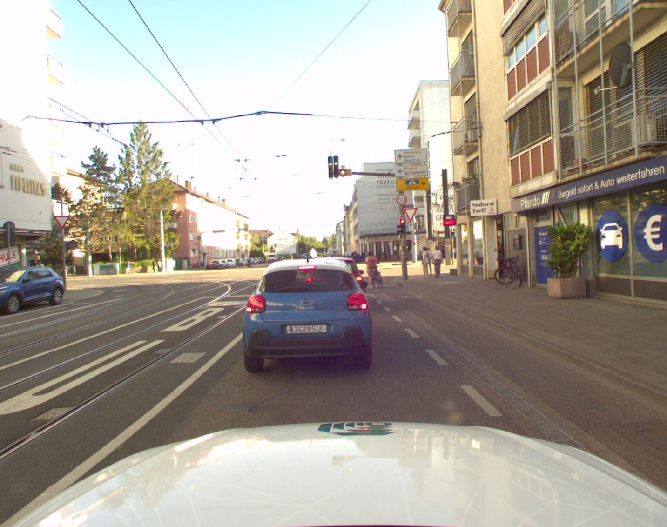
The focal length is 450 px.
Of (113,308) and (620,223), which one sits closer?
(620,223)

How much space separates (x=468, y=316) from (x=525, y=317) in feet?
5.09

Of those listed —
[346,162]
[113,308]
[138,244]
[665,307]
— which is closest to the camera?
[665,307]

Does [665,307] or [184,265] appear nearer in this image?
[665,307]

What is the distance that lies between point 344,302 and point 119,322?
7762mm

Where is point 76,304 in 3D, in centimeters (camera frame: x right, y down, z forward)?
(-959, 151, 1732)

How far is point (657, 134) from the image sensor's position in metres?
8.48

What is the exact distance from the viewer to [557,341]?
668 cm

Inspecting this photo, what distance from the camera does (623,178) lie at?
900 cm

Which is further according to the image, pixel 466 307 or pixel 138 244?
pixel 138 244

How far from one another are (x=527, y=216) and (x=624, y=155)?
578cm

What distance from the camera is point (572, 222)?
11197 mm

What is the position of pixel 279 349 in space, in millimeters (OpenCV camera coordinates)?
(-668, 1044, 5660)

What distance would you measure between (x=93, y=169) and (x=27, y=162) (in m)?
41.3

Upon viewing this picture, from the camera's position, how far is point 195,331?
372 inches

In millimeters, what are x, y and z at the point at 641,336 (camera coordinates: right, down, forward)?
(4500, 1054, 6466)

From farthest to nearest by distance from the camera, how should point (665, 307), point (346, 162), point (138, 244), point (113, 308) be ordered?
point (138, 244)
point (346, 162)
point (113, 308)
point (665, 307)

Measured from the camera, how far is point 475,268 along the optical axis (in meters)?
20.4

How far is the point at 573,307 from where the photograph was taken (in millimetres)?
9588

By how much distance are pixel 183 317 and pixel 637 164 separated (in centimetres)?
1087

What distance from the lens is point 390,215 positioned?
73.8m

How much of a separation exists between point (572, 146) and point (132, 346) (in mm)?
10589

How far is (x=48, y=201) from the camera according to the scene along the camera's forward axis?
24.5 meters
